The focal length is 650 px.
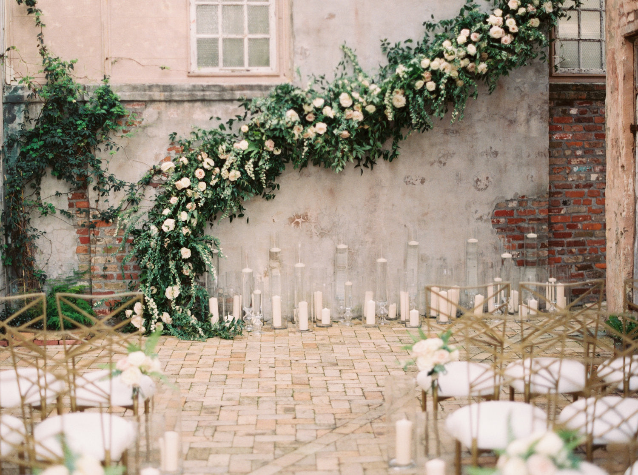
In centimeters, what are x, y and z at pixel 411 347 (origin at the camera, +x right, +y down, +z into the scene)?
(50, 59, 351)

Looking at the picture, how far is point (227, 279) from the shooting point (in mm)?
6195

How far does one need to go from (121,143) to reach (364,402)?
3.69m

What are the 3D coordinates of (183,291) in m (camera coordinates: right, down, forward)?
(-1.28, 0.51, 6.13)

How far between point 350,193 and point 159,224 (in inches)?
76.7

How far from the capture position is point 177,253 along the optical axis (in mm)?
6129

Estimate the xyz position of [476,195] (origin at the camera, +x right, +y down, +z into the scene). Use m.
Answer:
(1.65, -0.44, 6.80)

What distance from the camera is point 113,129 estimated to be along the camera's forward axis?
6.39 metres

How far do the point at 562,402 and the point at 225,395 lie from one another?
2.26 m

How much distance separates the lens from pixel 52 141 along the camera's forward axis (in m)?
6.23

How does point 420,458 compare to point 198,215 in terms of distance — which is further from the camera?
point 198,215

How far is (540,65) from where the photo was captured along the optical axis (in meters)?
6.70

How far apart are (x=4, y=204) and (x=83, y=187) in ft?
2.52

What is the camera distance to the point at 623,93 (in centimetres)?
534

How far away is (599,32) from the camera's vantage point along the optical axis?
7129 mm

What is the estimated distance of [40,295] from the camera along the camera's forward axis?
3504 mm

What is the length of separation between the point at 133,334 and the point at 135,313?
8.82ft

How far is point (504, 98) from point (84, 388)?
5102mm

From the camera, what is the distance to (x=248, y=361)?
17.5 ft

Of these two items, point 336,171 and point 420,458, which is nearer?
point 420,458

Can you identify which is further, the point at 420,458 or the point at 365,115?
the point at 365,115
